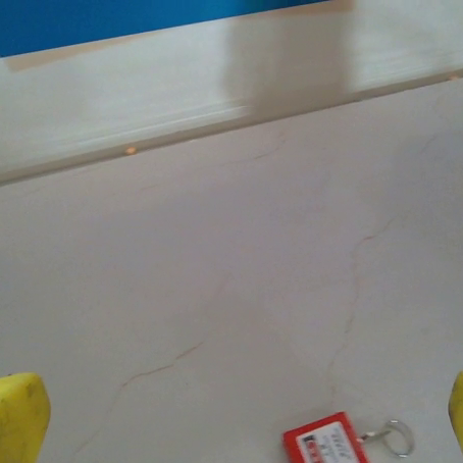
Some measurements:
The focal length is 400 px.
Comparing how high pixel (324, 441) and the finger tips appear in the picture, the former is lower.
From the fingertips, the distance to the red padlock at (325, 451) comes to 19.2 cm.
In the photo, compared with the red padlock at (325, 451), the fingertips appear higher.
